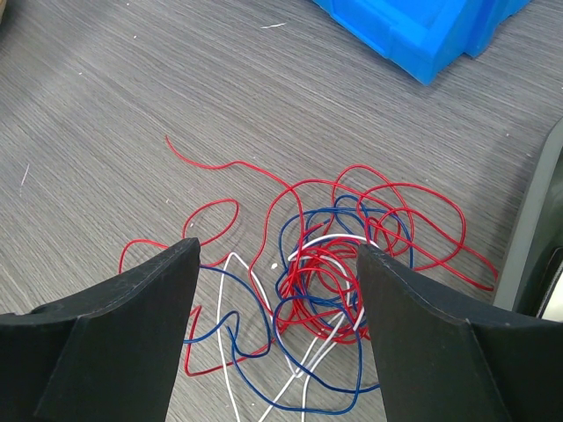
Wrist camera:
Of the spot at 262,166 and the spot at 498,229, is the latter farther from the camera? Answer in JSON.
=> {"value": false}
How much is the distance from the spot at 262,166 to the spot at 340,240 in centimetres? Answer in JSON.
=> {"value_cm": 9.4}
dist the spot at 498,229 to the spot at 303,229 in centimetres? Answer in JSON.
=> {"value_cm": 13.7}
the spot at 403,65 further from lens than the spot at 168,157
Answer in JSON.
=> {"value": false}
Give the depth of the spot at 137,201 relative to the camera. I need it in centimetres. Answer in JSON.
=> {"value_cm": 30.8}
Given 60 cm, is the spot at 340,240 nearer the camera than that? Answer in JSON.
=> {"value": true}
If you measured straight from the spot at 137,201 to the spot at 403,65 with a ruler, what would you get in centimetres? Answer in JSON.
=> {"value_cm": 25.1}
